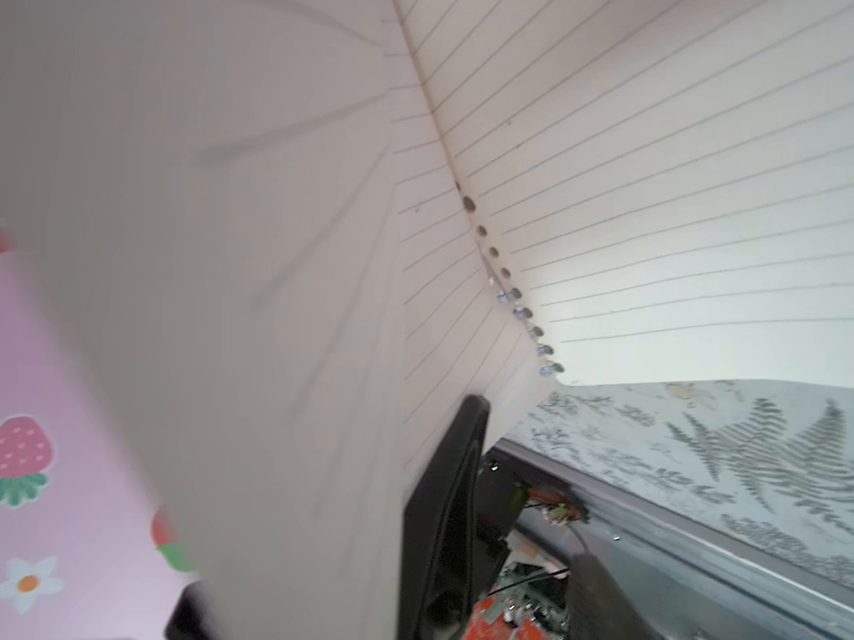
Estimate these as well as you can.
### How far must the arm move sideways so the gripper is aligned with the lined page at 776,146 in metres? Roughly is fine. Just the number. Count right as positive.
0.08

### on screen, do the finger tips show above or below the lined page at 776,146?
below

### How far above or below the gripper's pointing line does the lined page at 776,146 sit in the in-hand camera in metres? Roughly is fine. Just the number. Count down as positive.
-0.08

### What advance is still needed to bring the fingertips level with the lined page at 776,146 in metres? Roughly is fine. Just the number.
0.06

